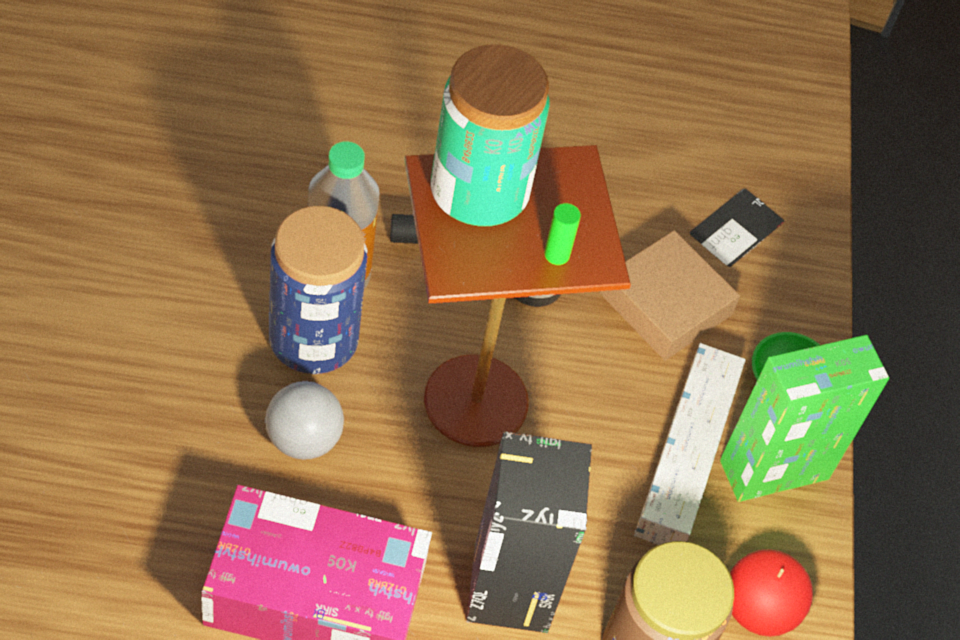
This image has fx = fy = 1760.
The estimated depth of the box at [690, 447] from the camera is 1.54 metres.
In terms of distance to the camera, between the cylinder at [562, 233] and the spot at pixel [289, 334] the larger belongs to the spot at pixel [289, 334].
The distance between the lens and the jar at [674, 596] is 1.35 metres.
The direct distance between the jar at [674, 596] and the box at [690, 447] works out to 0.22 metres.
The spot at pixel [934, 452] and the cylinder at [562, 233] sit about 1.29 metres from each other.
